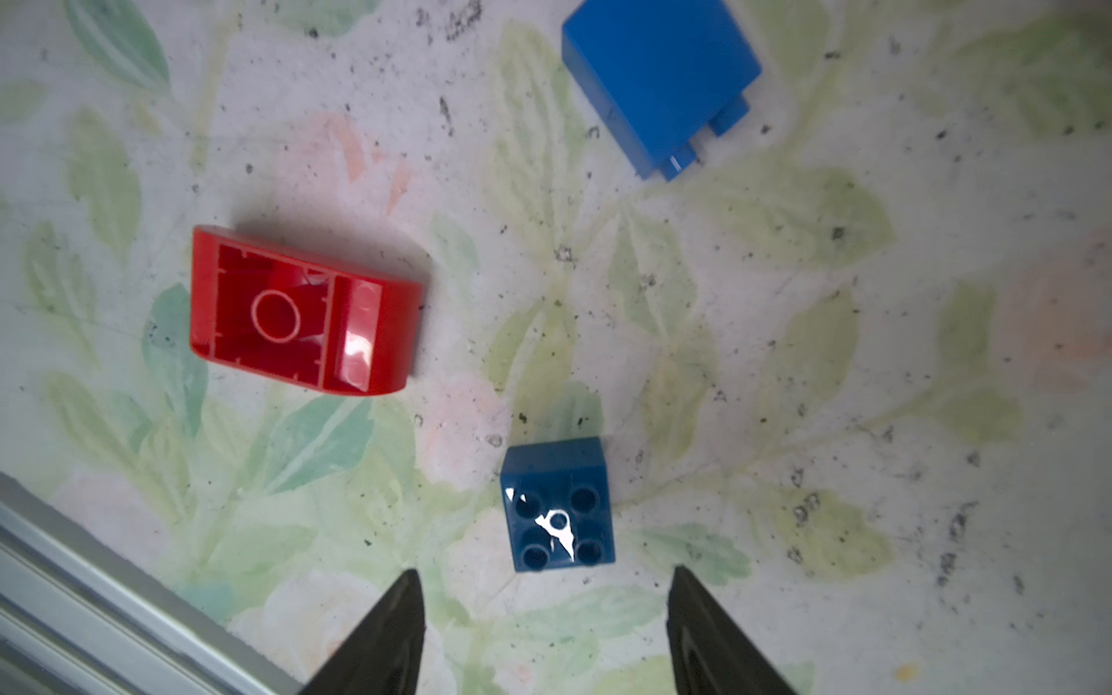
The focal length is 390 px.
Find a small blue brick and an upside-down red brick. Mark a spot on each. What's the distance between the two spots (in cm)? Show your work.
Small blue brick: pixel (558, 505), depth ≈ 11.9 cm
Upside-down red brick: pixel (303, 312), depth ≈ 11.6 cm
Gap across the image ≈ 9.3 cm
Depth gap = 11.9 - 11.6 = 0.3 cm
Distance = √(gap across the image² + depth gap²) = √(9.3² + 0.3²) = 9.3 cm
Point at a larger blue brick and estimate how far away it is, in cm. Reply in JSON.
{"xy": [659, 79], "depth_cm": 9.4}
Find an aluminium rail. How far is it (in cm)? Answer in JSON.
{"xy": [91, 600], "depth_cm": 16.2}
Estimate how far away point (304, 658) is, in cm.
16.3
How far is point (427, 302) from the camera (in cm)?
12.5
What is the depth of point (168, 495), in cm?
14.7
